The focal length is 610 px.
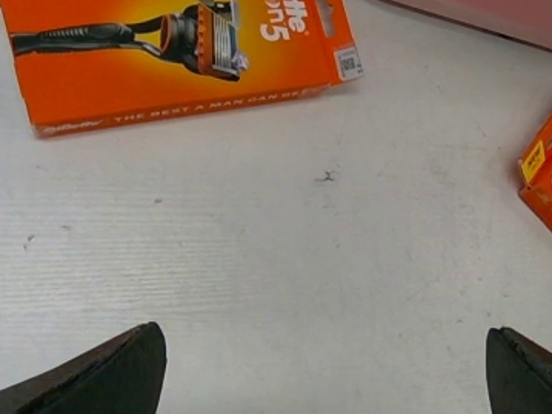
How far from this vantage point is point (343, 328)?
0.376 m

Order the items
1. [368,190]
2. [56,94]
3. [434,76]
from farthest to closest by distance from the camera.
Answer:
1. [434,76]
2. [368,190]
3. [56,94]

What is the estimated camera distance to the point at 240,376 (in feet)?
1.167

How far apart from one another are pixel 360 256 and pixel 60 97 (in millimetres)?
196

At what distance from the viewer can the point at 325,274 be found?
38.1 cm

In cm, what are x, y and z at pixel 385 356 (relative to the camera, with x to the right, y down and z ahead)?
(7.0, 9.6, 37.9)

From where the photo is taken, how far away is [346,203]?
39.5cm

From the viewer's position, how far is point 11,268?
34.1cm

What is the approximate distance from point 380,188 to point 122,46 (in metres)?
0.178

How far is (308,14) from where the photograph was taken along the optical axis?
1.284 feet

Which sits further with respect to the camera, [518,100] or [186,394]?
[518,100]

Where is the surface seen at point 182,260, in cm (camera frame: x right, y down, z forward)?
(-5.4, 3.2, 36.3)

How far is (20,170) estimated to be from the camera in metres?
0.353

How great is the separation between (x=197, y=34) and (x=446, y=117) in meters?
0.179

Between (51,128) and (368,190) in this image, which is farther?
(368,190)

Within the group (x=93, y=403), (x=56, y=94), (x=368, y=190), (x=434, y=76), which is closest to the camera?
(x=93, y=403)

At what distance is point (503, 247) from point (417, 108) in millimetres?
116

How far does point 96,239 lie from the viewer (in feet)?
1.163

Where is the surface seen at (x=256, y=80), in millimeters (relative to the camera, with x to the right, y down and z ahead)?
(-11, -74, 373)

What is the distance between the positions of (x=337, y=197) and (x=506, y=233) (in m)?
0.130

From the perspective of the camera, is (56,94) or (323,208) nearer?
(56,94)

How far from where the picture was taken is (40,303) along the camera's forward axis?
340mm

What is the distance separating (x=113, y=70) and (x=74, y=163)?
0.057 meters
